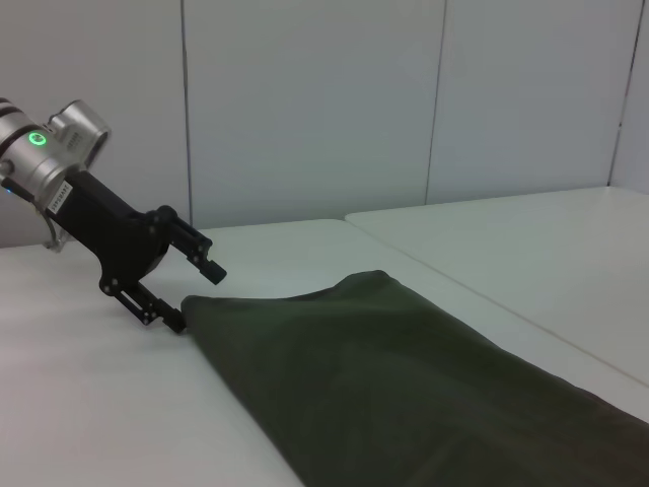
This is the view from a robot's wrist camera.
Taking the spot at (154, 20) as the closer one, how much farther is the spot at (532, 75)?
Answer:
approx. 26.7 cm
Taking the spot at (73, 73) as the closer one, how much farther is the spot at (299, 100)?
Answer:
approx. 13.4 cm
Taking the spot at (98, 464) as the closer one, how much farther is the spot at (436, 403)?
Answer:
approx. 7.4 cm
